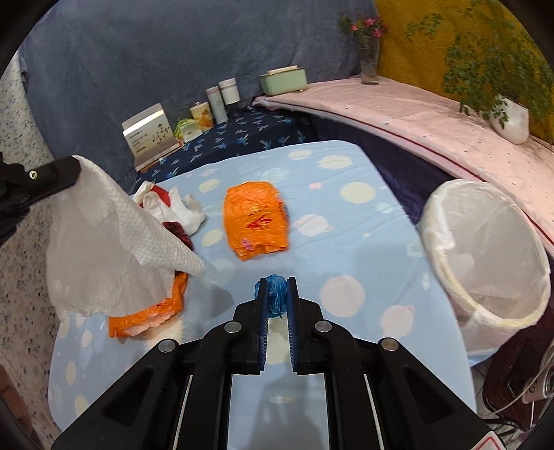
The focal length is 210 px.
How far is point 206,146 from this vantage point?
0.693 m

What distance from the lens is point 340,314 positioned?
7.60 inches

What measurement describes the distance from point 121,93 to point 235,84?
53.4 centimetres

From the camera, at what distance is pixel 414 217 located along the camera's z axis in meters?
0.632

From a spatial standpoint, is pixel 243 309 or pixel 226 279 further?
pixel 226 279

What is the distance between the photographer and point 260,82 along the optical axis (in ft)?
2.829

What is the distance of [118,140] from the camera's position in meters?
0.687

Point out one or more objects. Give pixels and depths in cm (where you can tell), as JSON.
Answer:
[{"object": "orange plastic bag", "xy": [256, 220], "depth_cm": 27.4}, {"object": "blue crumpled wad", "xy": [275, 293], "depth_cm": 11.3}, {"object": "lined white bin", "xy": [485, 256]}, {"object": "white paper towel", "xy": [114, 242]}]

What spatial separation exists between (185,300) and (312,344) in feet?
0.712

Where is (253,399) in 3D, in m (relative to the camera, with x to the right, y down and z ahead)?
(-0.022, 0.150, 0.150)

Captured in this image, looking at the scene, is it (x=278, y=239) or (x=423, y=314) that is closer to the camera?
(x=423, y=314)

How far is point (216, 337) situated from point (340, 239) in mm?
213

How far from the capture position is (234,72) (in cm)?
78.5

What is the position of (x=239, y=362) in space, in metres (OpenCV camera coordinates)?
(-0.013, 0.044, 0.062)

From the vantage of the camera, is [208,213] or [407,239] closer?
[407,239]

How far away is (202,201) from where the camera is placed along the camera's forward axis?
38.0 centimetres

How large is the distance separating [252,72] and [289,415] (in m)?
1.157

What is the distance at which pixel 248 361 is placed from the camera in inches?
2.44
